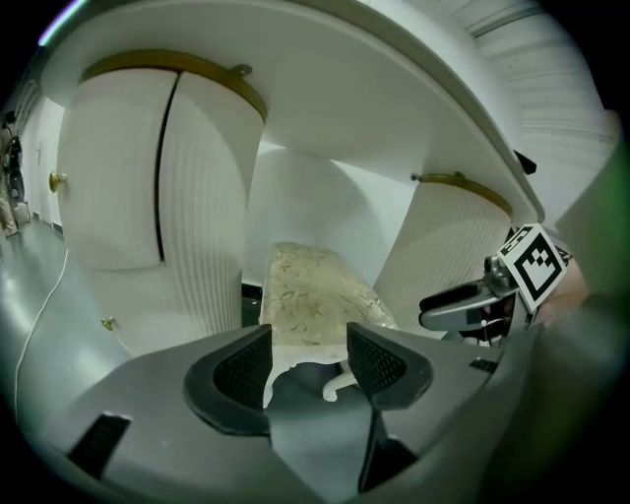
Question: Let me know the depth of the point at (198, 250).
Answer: 19.6 centimeters

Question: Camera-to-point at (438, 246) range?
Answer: 27.5 centimeters

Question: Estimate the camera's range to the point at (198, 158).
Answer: 13.8 centimeters

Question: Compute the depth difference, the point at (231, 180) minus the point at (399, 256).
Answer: -16.7 centimeters

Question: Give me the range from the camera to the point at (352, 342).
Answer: 8.4 centimeters

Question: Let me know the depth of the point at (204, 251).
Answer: 20.7 centimeters

